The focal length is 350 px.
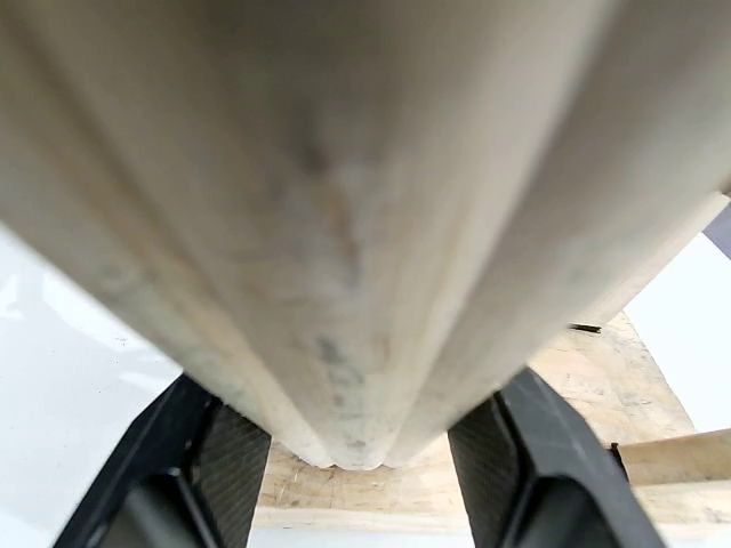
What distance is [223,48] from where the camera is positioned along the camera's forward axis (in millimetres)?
27

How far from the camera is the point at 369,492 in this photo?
112 millimetres

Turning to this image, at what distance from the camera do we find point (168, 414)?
0.206 ft

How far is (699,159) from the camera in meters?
0.034

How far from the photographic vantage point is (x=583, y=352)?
0.596 ft

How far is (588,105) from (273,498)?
0.398 feet

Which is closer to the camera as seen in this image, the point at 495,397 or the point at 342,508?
the point at 495,397

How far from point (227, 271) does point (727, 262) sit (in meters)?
0.435

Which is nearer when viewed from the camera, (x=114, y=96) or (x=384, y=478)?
(x=114, y=96)

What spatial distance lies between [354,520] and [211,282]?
100 mm

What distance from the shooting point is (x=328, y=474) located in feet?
0.371

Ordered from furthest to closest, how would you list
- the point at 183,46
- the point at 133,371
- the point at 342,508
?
the point at 133,371
the point at 342,508
the point at 183,46

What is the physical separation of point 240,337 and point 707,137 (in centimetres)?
5.8

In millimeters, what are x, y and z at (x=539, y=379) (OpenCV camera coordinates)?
(34, 16, 67)

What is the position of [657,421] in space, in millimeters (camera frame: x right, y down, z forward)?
(140, 59, 163)

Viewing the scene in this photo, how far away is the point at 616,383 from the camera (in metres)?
0.173

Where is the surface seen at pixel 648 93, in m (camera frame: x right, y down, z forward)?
(0.025, -0.018, 0.030)

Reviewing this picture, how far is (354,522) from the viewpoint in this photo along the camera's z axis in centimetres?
11.0

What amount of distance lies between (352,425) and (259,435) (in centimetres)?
2.4

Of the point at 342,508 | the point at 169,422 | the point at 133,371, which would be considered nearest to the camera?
the point at 169,422

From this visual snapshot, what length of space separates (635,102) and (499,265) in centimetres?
1.9

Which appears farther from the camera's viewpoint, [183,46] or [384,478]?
[384,478]

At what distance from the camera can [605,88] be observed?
1.15 inches
